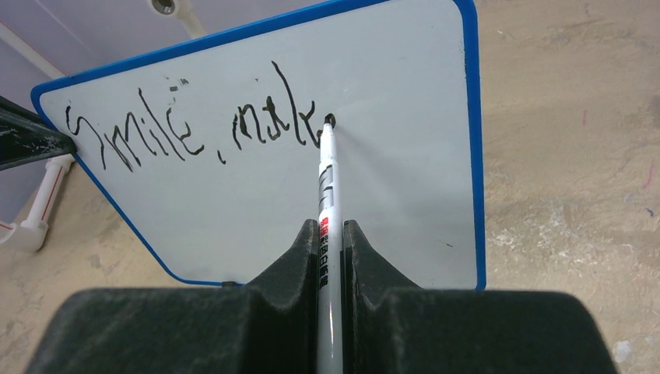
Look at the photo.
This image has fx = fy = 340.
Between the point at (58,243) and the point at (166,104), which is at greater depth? the point at (58,243)
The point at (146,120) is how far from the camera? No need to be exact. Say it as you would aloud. twenty-two centimetres
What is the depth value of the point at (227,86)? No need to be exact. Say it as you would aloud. nineteen centimetres
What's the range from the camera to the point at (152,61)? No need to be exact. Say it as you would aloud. nineteen centimetres
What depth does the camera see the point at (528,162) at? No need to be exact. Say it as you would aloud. thirty-one centimetres
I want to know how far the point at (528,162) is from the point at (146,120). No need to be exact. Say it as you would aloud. thirty-one centimetres
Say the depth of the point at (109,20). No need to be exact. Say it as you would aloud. seventy-one centimetres
